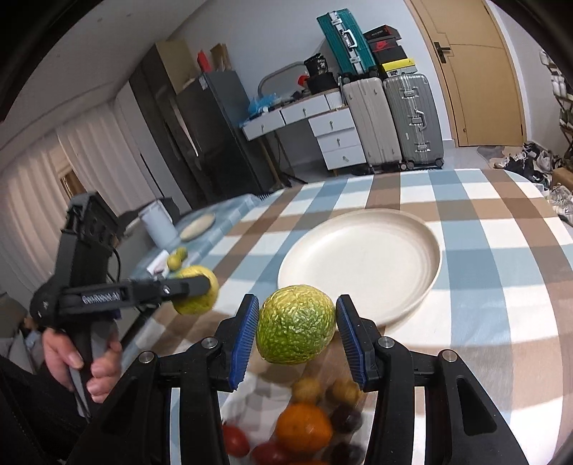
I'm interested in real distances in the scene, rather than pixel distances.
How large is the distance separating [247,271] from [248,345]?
0.327 m

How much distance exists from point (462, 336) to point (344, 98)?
6.831 feet

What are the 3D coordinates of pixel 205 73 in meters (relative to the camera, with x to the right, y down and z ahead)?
(-1.065, -2.020, 1.780)

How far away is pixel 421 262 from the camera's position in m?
0.262

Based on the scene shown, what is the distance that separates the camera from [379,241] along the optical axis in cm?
32.9

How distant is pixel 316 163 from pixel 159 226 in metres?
2.221

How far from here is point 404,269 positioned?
0.270 metres

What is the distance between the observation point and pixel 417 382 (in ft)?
0.201

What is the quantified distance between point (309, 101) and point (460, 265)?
207.9cm

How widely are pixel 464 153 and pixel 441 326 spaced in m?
2.697

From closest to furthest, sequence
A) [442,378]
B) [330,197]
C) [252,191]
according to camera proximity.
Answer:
1. [442,378]
2. [330,197]
3. [252,191]

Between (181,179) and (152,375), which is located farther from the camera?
(181,179)

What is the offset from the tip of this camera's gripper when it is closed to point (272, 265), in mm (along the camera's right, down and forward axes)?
(-45, -3, 266)

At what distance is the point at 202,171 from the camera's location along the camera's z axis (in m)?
2.885

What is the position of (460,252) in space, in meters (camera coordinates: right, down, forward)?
(0.227, 0.007, 0.245)

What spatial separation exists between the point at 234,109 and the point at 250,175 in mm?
884

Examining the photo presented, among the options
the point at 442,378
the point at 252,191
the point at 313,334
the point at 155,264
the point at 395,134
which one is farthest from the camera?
the point at 252,191

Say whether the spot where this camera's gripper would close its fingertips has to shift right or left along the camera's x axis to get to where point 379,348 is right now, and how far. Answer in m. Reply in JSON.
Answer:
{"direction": "right", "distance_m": 0.030}

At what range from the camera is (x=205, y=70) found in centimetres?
204.4

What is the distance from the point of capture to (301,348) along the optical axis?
4.20 inches

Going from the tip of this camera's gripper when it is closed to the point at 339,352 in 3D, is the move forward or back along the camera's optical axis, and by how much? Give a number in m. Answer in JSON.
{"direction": "forward", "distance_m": 0.087}

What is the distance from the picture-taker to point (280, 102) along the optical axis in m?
2.100

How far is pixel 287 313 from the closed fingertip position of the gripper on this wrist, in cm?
2.0

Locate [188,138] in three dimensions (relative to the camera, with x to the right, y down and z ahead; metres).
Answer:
(-1.538, -1.544, 2.573)

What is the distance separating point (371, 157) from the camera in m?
1.888

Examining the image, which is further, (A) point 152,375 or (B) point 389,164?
(B) point 389,164

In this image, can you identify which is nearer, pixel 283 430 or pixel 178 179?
pixel 283 430
